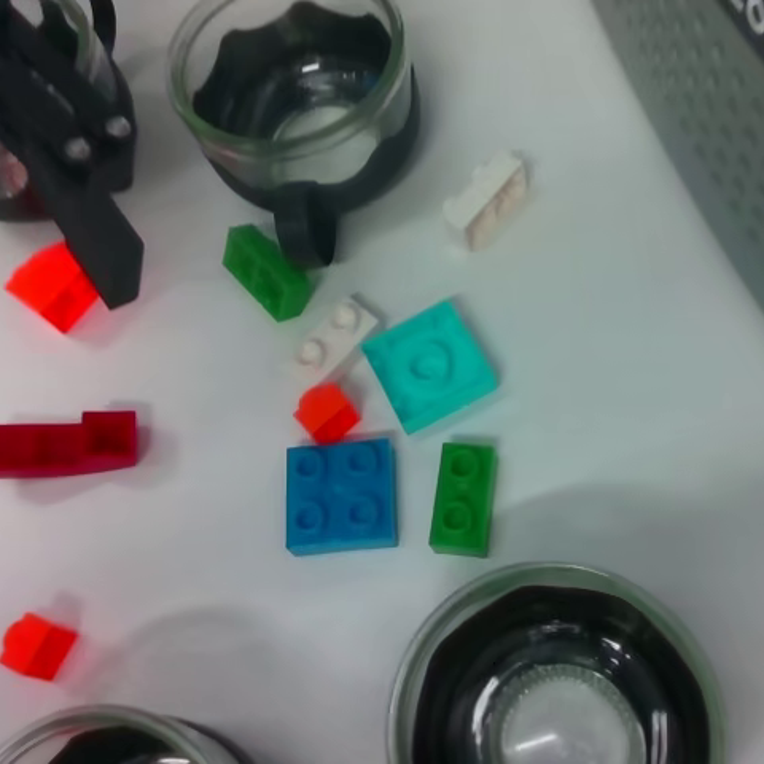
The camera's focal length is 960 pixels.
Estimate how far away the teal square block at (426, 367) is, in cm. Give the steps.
Physical size: about 3.2 cm
Edge pixels: (383, 390), (477, 342)
Size in pixels = sqrt((477 - 383)^2 + (390 - 342)^2) = 106 px
Depth = focal length * physical size / size in pixels = 960 * 3.2 / 106 = 29.0 cm
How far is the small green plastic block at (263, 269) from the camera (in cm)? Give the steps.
Physical size: about 3.5 cm
Edge pixels: (227, 233), (303, 309)
Size in pixels = sqrt((303 - 227)^2 + (309 - 233)^2) = 107 px
Depth = focal length * physical size / size in pixels = 960 * 3.5 / 107 = 31.4 cm
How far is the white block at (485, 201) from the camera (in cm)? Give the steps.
Physical size: about 3.3 cm
Edge pixels: (455, 235), (521, 162)
Size in pixels = sqrt((521 - 455)^2 + (235 - 162)^2) = 98 px
Depth = focal length * physical size / size in pixels = 960 * 3.3 / 98 = 32.3 cm
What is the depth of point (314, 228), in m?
0.294
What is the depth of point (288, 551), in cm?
28.0
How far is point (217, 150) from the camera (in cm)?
29.7
